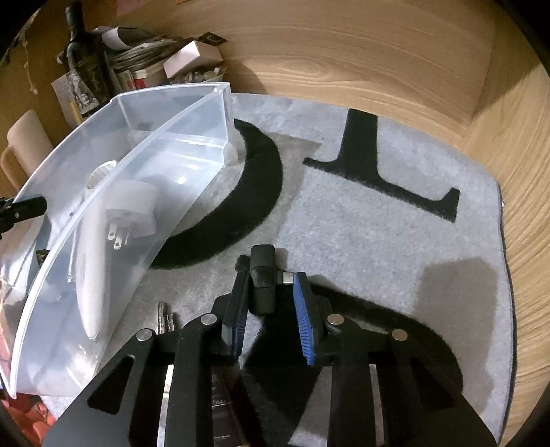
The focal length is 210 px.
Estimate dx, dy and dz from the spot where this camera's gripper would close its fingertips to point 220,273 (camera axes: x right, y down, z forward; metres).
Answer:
(-0.031, -0.008, 0.001)

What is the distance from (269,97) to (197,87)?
16.5cm

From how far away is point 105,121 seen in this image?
16.6 centimetres

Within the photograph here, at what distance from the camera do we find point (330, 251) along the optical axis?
0.137 meters

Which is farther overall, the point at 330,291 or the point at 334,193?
the point at 334,193

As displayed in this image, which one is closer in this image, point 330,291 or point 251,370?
point 251,370

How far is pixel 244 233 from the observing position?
146 mm

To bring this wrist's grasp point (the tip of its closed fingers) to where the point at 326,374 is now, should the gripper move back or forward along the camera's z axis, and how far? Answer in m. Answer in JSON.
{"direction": "back", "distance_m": 0.037}

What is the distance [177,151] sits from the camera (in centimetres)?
12.3

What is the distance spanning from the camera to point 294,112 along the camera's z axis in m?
0.242

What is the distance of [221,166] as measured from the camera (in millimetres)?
186

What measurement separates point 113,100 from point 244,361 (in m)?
0.284

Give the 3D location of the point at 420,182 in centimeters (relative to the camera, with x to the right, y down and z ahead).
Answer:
(15.5, -4.7, 17.3)

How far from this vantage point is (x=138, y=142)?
214 millimetres

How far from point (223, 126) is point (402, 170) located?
17.8cm

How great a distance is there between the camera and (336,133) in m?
0.213

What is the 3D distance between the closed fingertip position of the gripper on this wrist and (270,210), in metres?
0.057

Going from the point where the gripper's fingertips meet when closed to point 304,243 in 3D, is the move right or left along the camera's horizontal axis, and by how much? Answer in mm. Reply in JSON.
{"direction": "right", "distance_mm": 22}

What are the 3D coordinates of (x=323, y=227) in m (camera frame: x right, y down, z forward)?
(0.039, -0.001, 0.148)

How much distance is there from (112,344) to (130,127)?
0.240 metres

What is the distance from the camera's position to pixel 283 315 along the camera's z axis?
0.114 m

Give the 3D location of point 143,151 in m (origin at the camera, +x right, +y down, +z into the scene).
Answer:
(-0.067, -0.041, 0.093)

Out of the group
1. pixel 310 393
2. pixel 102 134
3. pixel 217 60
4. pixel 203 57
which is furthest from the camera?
pixel 217 60

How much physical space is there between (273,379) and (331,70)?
368mm

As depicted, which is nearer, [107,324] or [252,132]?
[107,324]

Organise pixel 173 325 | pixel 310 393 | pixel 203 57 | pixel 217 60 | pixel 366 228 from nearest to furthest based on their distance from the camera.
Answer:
1. pixel 310 393
2. pixel 173 325
3. pixel 366 228
4. pixel 203 57
5. pixel 217 60

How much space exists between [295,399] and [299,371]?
0.056 ft
